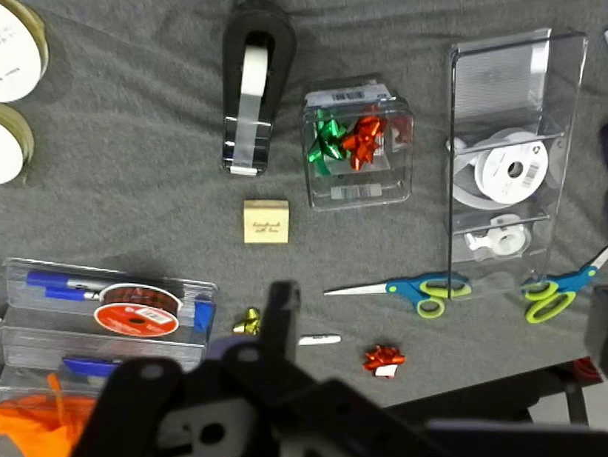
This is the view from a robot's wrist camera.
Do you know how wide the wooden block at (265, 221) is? ~0.054 metres
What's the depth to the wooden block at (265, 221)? ~0.639 metres
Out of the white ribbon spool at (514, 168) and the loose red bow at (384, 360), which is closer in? The white ribbon spool
